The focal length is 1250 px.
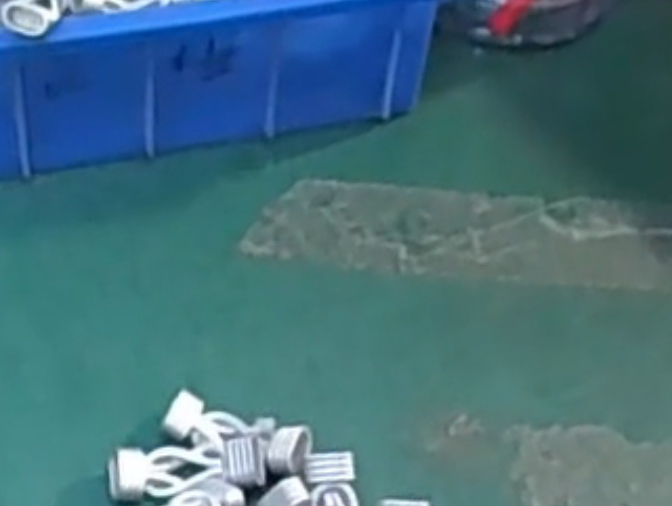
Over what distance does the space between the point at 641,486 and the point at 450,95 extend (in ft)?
0.611

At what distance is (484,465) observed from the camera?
390 mm

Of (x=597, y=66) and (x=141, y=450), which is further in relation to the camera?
(x=597, y=66)

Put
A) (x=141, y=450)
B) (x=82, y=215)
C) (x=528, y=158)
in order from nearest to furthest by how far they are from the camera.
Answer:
(x=141, y=450)
(x=82, y=215)
(x=528, y=158)

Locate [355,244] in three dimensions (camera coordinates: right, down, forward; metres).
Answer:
(0.007, -0.003, 0.446)

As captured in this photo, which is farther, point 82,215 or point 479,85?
point 479,85

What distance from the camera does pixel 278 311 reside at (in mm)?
423

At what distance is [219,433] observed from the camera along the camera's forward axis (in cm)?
38.2

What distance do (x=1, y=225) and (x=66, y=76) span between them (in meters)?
0.059

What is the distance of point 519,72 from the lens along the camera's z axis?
531mm

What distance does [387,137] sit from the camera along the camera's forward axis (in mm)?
491

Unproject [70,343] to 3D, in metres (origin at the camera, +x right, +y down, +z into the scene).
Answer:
(-0.086, 0.029, 0.404)

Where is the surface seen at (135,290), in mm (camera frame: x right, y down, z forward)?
(-68, 13, 422)

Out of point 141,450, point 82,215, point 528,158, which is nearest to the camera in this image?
point 141,450

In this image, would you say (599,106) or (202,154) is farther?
(599,106)

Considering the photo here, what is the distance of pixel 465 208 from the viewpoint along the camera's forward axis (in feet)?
1.521

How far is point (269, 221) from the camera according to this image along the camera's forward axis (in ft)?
1.477

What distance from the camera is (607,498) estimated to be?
0.386 m

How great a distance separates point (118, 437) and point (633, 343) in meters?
0.173

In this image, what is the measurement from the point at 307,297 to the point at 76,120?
0.105 m

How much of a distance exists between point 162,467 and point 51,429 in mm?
38

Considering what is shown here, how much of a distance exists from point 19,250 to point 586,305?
0.197 meters

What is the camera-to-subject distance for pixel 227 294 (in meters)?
0.425
